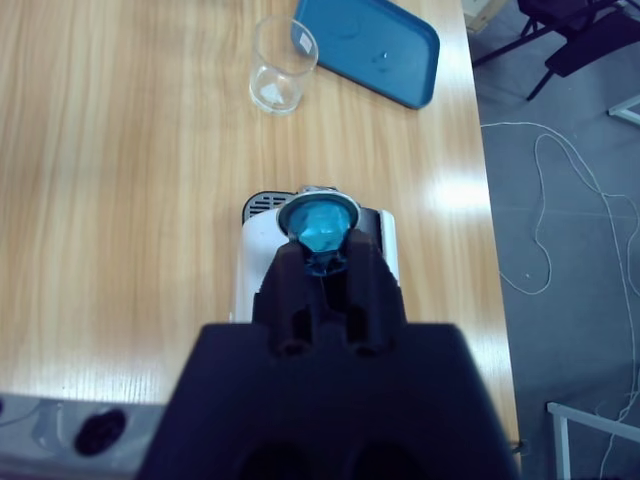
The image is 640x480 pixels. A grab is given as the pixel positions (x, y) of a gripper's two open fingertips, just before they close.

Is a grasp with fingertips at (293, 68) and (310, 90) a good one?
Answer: Yes

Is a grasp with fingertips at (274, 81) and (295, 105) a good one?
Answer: No

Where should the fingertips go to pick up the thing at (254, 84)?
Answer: [[246, 63], [315, 75]]

